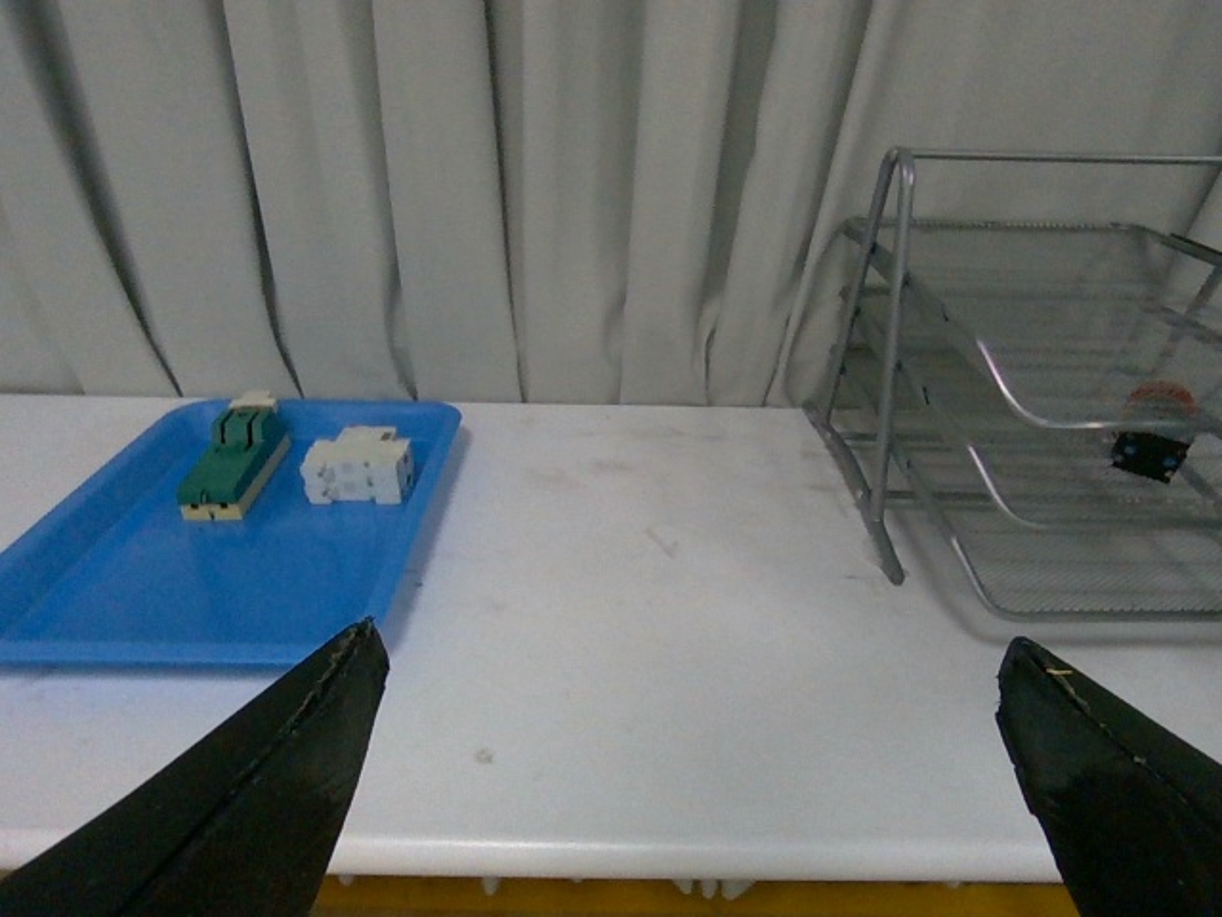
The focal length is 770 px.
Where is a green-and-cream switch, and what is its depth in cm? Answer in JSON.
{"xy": [235, 459], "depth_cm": 60.0}
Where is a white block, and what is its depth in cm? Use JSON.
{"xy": [359, 467], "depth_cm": 57.9}
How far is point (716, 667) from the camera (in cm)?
45.7
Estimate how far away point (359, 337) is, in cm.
70.0
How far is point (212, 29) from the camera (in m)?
0.56
